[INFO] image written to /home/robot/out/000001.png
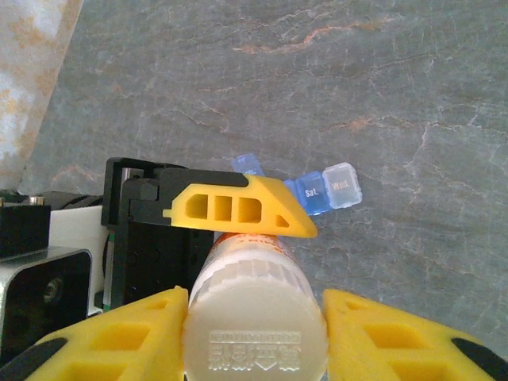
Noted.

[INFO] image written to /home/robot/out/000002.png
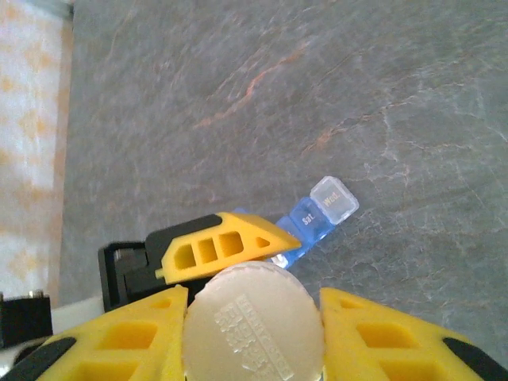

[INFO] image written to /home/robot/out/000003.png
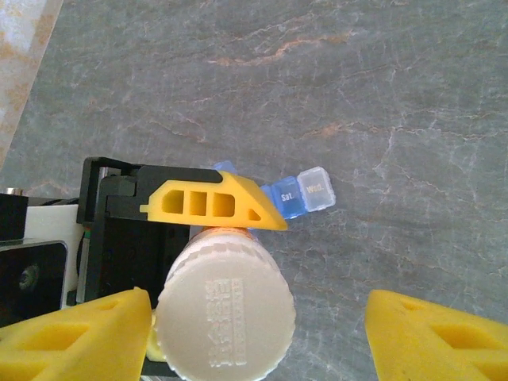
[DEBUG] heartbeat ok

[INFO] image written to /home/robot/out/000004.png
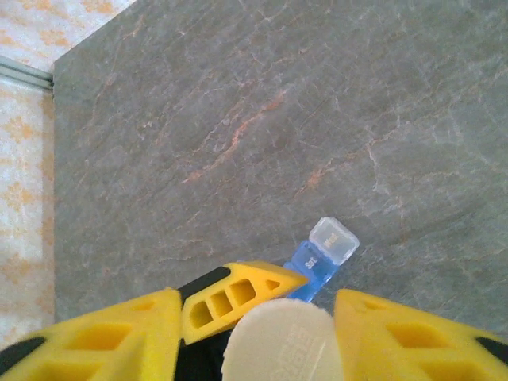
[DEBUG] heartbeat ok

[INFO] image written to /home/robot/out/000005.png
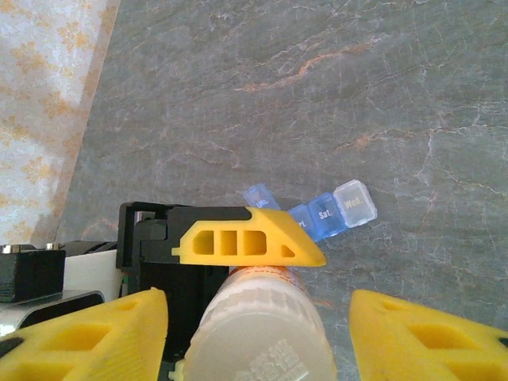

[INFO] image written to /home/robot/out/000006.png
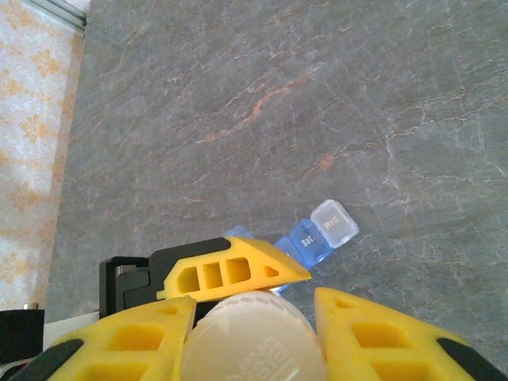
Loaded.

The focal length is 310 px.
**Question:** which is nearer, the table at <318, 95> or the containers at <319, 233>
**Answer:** the containers

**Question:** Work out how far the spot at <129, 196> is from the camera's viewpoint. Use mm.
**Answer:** ~486 mm

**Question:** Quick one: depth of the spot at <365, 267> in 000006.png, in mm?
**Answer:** ~284 mm

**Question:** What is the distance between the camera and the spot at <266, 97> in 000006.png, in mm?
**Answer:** ~368 mm

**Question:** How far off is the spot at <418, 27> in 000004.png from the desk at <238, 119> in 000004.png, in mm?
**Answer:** ~204 mm

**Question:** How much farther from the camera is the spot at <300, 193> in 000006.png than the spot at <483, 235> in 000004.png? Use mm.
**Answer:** 90 mm

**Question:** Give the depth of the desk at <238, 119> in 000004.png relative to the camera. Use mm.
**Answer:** ~374 mm

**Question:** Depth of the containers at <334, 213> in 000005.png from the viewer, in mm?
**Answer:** ~295 mm

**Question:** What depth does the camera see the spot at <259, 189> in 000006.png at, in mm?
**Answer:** ~357 mm

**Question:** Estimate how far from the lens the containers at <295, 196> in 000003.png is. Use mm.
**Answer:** ~308 mm

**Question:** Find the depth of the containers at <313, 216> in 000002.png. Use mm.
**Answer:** ~288 mm

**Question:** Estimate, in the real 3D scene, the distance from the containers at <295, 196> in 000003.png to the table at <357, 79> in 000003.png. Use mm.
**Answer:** ~136 mm

